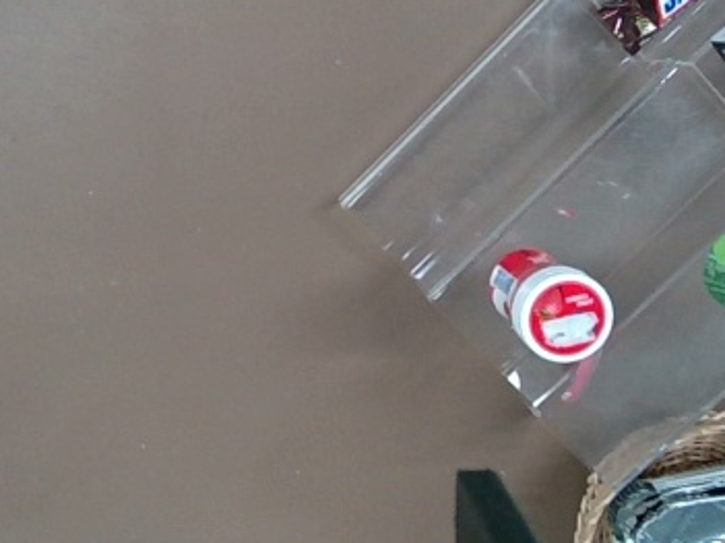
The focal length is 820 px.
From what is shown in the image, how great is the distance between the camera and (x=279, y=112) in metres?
0.589

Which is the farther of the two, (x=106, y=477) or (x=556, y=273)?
(x=106, y=477)

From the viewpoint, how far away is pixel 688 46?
0.589 metres

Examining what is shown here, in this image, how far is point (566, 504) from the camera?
0.677 m

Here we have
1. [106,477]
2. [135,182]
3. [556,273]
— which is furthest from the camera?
[106,477]

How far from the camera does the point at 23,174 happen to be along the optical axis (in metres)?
0.584

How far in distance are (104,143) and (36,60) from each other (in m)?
0.077

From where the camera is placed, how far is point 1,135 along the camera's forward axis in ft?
1.894

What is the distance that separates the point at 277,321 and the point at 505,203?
0.189 meters

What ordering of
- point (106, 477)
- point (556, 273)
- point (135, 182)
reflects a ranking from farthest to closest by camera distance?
1. point (106, 477)
2. point (135, 182)
3. point (556, 273)

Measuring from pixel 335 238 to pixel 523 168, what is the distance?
0.146 meters

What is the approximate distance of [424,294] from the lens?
626 millimetres

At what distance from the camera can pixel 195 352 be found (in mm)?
624

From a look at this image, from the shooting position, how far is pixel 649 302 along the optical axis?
62.2 cm

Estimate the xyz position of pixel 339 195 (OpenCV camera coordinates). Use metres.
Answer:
(-0.017, -0.057, 0.605)

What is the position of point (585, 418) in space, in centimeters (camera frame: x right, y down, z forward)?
(15.7, 10.3, 61.8)

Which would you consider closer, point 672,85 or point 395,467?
point 672,85

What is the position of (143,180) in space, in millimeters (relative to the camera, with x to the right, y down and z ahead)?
(-162, -67, 592)

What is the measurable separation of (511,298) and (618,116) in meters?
0.210

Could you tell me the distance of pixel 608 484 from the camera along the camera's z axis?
22.88 inches

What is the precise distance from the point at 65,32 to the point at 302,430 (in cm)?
34.9
